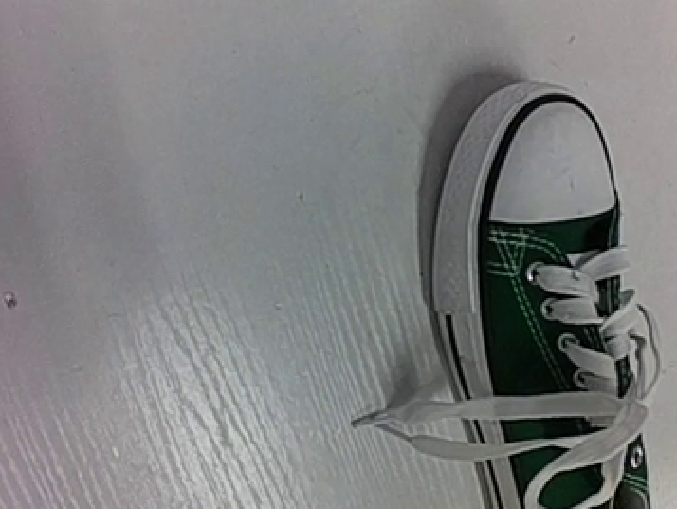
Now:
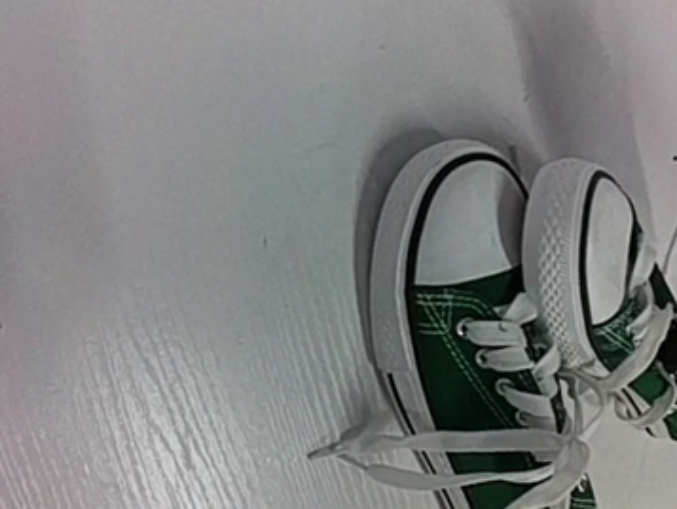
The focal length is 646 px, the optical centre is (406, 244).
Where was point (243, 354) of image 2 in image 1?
[281, 320]
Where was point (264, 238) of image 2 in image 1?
[300, 193]
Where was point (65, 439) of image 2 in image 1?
[91, 421]
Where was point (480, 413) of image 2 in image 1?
[538, 369]
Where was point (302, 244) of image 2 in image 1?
[341, 198]
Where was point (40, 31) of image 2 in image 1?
out of view
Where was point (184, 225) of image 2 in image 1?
[213, 182]
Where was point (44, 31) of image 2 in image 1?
out of view
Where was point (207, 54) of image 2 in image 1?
out of view
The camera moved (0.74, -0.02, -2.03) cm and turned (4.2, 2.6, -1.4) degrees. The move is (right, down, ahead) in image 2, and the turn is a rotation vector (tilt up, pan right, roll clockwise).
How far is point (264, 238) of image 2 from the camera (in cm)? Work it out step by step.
Match in image 1: (300, 193)
Lens distortion: small
Without the rotation = (300, 193) rotated by (-4.2, -2.6, 1.4) degrees = (271, 237)
Shift in x = 271 - 264 = 7 px, too small to triangulate
Estimated depth ~ 25.4 cm
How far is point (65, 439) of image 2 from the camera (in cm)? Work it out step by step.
Match in image 1: (91, 421)
Lens distortion: too large to triangulate
Estimated depth ~ 20.4 cm
